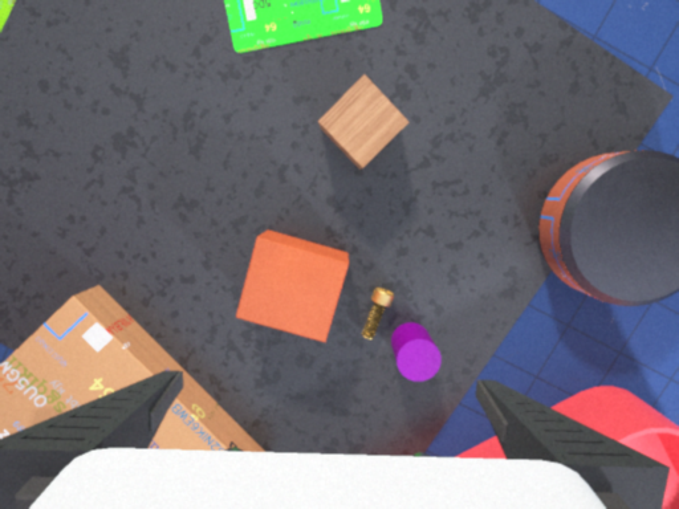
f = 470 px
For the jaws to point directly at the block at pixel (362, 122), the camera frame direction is up.
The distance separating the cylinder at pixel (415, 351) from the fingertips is thirteen centimetres.
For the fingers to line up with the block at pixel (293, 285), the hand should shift two centimetres left.
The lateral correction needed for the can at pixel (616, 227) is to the right.
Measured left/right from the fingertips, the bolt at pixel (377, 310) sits three centimetres right.
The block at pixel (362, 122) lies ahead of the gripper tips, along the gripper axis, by twelve centimetres.
